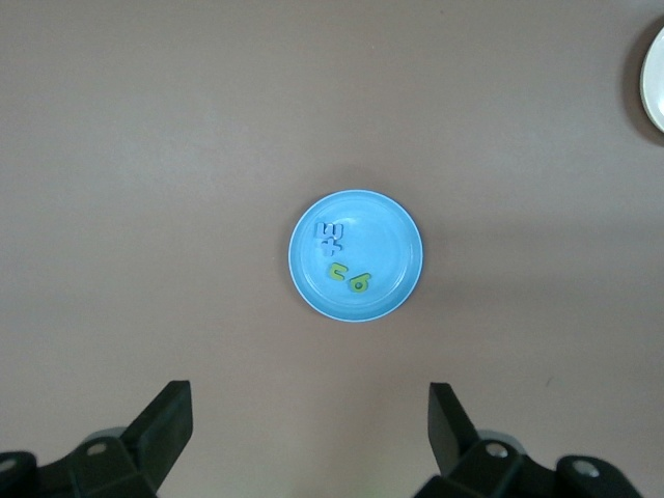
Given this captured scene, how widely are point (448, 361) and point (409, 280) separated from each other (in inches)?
6.30

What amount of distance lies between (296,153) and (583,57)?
0.449 meters

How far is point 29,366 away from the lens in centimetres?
63.8

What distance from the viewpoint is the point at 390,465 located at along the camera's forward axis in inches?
26.84

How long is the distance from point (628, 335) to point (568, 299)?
125 mm

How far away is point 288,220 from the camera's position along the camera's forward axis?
24.19 inches

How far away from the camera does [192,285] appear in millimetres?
625

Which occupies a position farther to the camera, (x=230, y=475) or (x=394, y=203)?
(x=230, y=475)

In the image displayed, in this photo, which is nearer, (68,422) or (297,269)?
(297,269)

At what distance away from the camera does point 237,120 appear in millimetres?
591

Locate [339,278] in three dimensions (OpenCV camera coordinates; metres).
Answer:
(0.007, 0.039, 0.624)

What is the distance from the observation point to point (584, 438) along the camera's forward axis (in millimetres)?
684

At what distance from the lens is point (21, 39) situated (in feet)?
1.856

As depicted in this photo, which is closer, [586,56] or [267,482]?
[586,56]

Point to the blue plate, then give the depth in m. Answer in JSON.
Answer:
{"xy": [389, 243], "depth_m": 0.618}

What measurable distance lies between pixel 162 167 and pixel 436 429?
57.6 centimetres

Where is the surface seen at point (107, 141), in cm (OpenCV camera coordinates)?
(-33.7, -16.5, 58.9)

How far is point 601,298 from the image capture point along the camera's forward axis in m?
0.648
